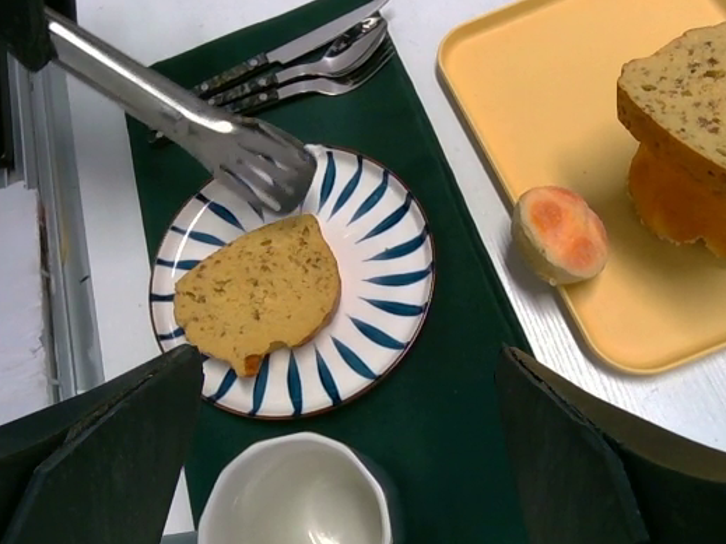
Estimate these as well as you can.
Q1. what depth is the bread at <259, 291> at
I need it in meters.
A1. Roughly 0.360 m.

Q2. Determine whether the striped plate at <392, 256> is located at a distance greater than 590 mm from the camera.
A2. No.

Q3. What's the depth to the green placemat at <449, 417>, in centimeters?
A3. Somewhere near 32.8 cm.

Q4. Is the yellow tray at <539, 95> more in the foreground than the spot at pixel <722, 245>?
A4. No.

